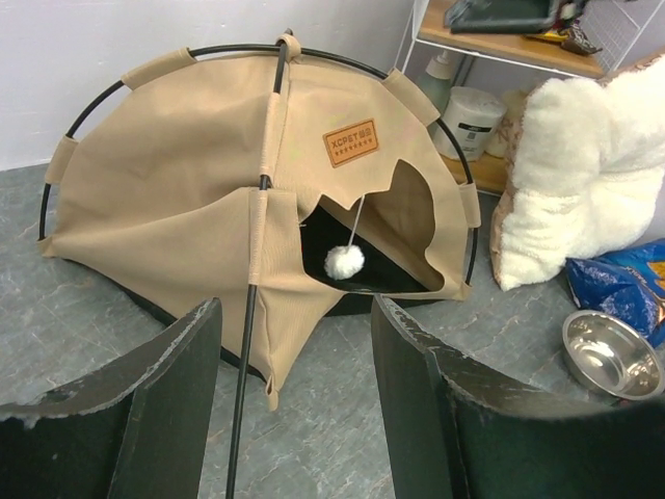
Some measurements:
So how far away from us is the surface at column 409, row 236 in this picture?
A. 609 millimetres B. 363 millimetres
A. 609 millimetres
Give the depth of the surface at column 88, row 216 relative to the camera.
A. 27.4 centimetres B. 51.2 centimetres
B. 51.2 centimetres
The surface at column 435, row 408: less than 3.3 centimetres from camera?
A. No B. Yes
A. No
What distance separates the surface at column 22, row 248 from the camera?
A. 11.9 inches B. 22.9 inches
B. 22.9 inches
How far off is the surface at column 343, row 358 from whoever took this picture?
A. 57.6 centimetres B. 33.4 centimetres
A. 57.6 centimetres
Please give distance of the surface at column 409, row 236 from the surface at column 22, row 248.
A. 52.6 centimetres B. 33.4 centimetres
A. 52.6 centimetres
